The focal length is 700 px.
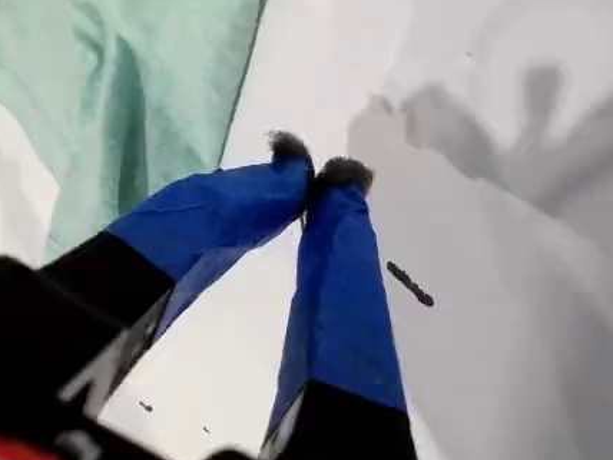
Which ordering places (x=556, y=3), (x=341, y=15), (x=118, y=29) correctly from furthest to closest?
1. (x=118, y=29)
2. (x=341, y=15)
3. (x=556, y=3)

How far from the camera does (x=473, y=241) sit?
191 mm

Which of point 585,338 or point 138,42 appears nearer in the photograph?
point 585,338

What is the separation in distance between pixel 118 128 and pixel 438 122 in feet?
0.46

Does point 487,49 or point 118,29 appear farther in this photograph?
point 118,29

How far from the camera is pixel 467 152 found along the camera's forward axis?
18.7 cm

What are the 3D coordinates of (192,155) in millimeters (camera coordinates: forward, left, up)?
(271, 44, 29)

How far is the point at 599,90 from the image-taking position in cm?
15.8

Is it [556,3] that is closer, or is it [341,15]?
[556,3]

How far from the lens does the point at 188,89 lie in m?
0.26

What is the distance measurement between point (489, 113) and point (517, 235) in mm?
32

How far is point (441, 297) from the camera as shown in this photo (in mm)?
203

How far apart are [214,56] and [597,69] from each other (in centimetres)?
13.3

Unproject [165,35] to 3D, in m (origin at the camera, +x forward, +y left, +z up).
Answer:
(0.259, 0.051, 0.071)

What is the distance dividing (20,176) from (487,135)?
34.4 cm

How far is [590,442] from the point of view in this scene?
0.18 metres

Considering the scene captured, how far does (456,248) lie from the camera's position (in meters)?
0.20

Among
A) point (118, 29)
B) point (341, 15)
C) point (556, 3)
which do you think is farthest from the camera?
point (118, 29)

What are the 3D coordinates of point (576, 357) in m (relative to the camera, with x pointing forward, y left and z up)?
(0.176, -0.068, -0.032)

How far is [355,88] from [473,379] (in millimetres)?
92

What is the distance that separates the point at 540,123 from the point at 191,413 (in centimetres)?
22.0

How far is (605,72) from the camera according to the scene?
0.513 feet

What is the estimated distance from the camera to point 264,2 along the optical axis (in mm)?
233
